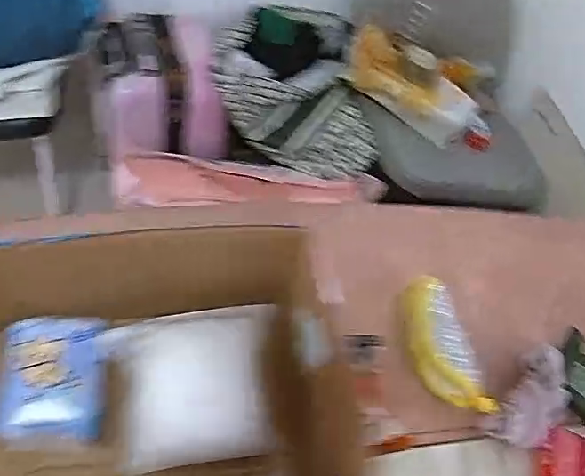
Of the spot at (410, 434) and the spot at (92, 239), which one is farther from the camera?
Answer: the spot at (410, 434)
What's the camera's distance to the spot at (525, 243) in millimeters?
Answer: 615 millimeters
Which is nearer to us in this shot, the blue tissue pack near (49, 377) or the pink suitcase near (173, 84)?
Answer: the blue tissue pack
How far into the scene is the point near (196, 391), counting from the camera in millimeters?
Answer: 351 millimeters
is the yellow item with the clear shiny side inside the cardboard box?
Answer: no, it's lying on the surface outside the box.
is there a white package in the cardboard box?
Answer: yes, there's a white package in the box.
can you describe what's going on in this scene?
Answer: an open cardboard box holding a blue package and a white one sits on a pinkish-brown surface, with a yellow item and a few other things to its right. behind it there's a pink suitcase, a striped cloth or bag, and a grey chair seat with some packaging on it. the picture is a bit blurry.
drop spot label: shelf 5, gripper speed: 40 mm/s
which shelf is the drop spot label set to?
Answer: the drop spot label is set to shelf 5.
